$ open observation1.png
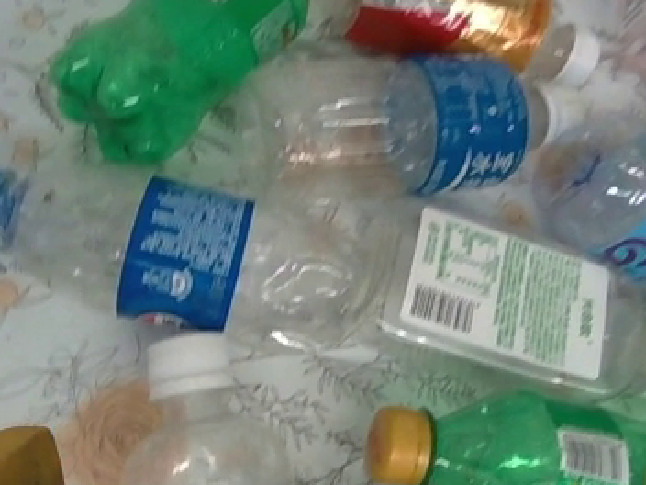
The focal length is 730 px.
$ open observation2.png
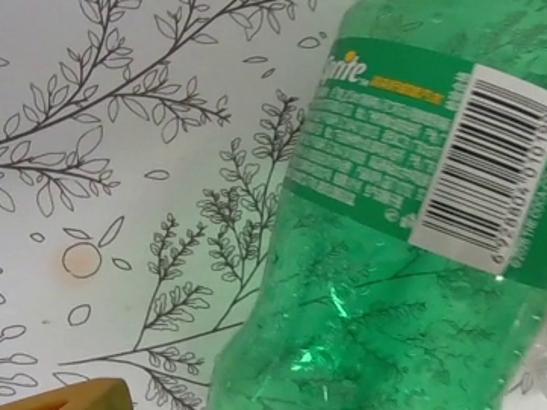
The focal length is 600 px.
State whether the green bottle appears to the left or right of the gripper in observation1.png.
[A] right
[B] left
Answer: B
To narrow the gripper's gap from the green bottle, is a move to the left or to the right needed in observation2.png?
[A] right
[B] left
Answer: A
